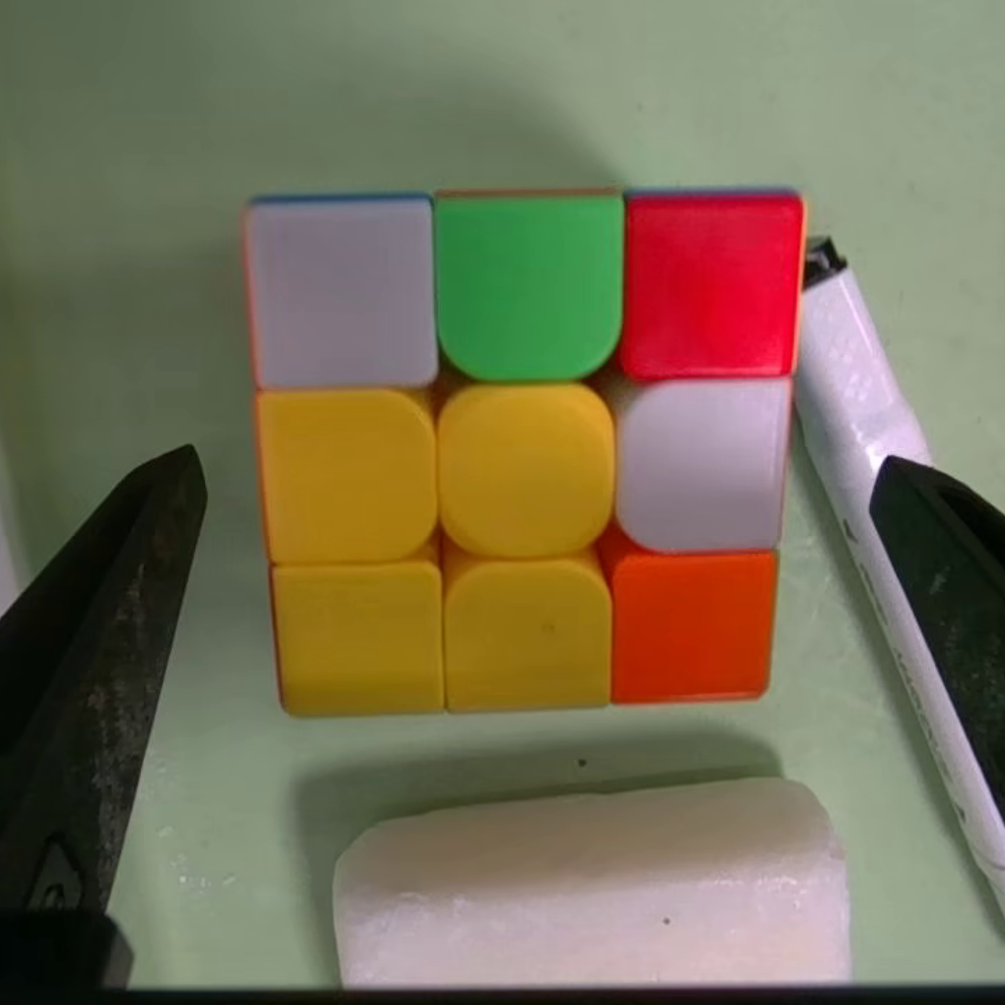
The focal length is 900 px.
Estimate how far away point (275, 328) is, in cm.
9.0
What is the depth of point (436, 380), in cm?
9.3
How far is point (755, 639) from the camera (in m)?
0.10
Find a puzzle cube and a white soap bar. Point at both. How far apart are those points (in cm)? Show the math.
Puzzle cube: at (588, 595), depth ≈ 9.8 cm
White soap bar: at (663, 884), depth ≈ 14.3 cm
Gap across the image ≈ 5.4 cm
Depth gap = 14.3 - 9.8 = 4.5 cm
Straight-line distance = sqrt(gap across the image^2 + depth gap^2) = sqrt(5.4^2 + 4.5^2) = 7.0 cm
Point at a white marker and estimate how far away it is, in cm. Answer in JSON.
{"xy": [854, 413], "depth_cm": 13.8}
